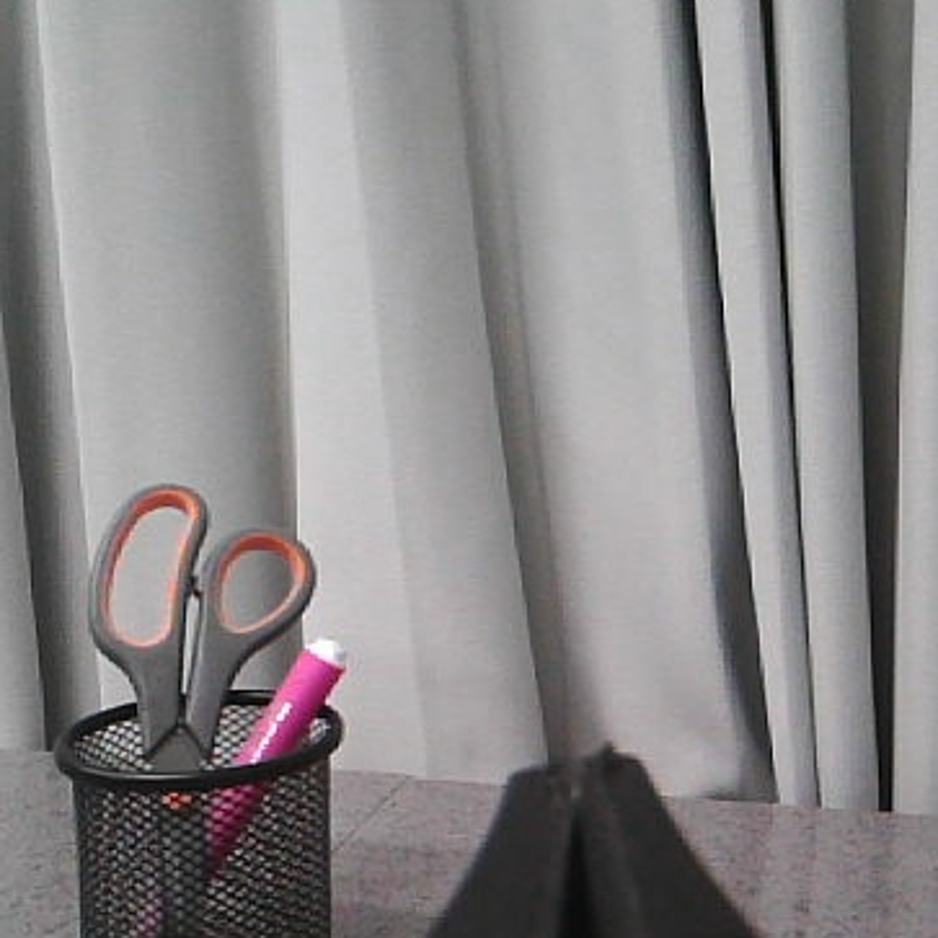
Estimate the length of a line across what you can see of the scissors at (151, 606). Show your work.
True size: about 6.2 cm
Edge pixels: (94, 569), (241, 666)
Size in pixels = sqrt((241 - 94)^2 + (666 - 569)^2) = 176 px
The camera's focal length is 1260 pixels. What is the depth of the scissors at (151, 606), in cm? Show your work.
Depth = focal length * true size / size in pixels = 1260 * 6.2 / 176 = 44.4 cm
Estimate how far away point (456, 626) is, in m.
0.640
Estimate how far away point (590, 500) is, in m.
0.655
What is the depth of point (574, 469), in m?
0.655
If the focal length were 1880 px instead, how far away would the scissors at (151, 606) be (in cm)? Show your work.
Depth = focal length * true size / size in pixels = 1880 * 6.2 / 176 = 66.2 cm
